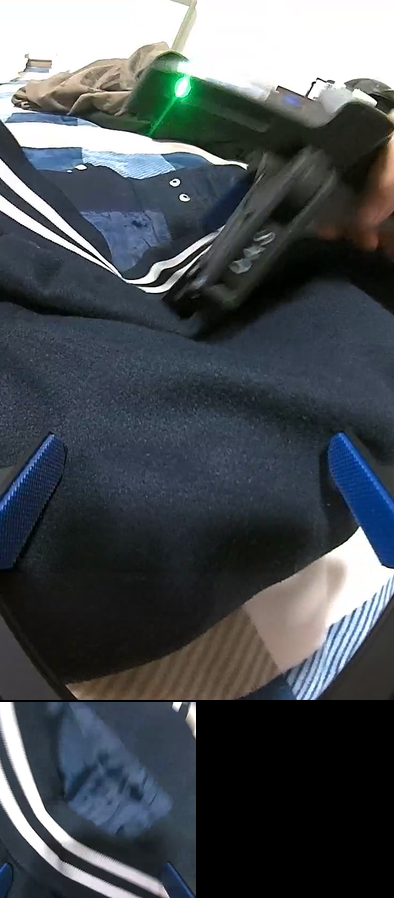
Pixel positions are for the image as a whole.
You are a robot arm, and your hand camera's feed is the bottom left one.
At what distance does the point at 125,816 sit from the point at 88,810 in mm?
24

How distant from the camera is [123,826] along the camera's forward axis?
0.115m

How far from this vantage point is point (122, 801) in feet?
0.382

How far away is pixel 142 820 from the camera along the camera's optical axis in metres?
0.116

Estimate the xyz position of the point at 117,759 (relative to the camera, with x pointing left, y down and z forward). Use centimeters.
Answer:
(-1.3, -2.7, 11.7)

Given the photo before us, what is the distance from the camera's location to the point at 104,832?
4.51 inches

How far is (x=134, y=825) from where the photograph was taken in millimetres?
115

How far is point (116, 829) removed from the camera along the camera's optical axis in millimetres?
115

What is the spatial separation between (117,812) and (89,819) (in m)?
0.018

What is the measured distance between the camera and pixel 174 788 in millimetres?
118

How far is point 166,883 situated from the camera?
0.308 ft

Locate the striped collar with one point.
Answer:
(14, 781)

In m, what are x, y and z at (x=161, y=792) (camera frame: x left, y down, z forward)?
(-0.043, -0.006, 0.117)
